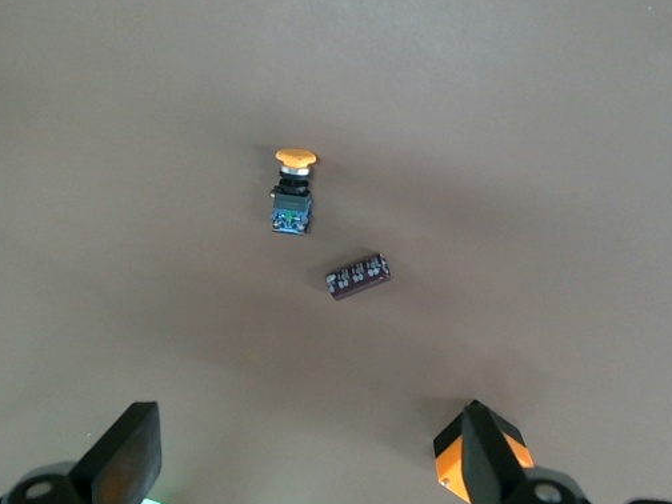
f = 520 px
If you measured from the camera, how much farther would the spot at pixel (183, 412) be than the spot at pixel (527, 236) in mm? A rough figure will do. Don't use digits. One hundred six millimetres
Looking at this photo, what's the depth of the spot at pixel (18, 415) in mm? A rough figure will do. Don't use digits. Six hundred forty-nine millimetres
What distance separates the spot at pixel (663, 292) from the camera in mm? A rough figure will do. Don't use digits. Five hundred twenty-nine millimetres
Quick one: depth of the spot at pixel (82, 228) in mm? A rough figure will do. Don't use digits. Five hundred sixty millimetres
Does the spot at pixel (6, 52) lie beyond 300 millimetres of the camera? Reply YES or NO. YES
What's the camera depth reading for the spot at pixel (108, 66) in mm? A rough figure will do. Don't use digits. Five hundred millimetres
